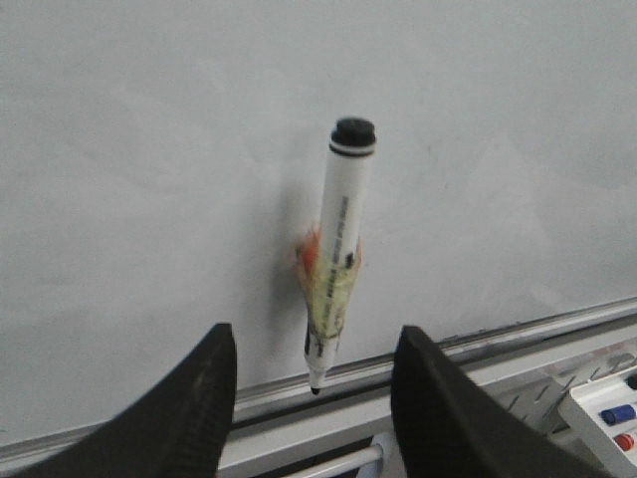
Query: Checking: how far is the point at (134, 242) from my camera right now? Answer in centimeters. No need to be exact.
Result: 17 cm
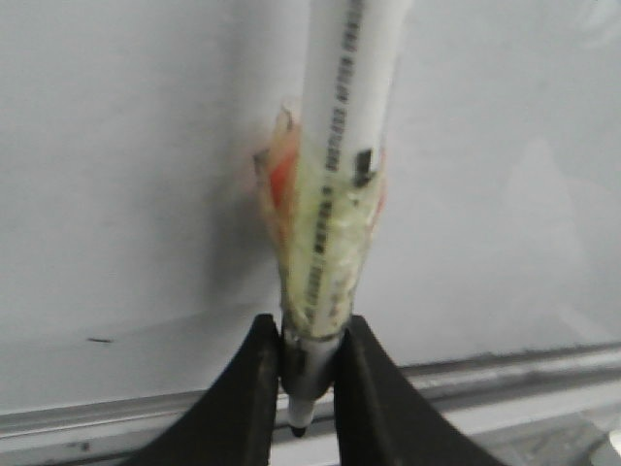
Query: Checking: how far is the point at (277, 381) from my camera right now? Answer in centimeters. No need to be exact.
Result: 9 cm
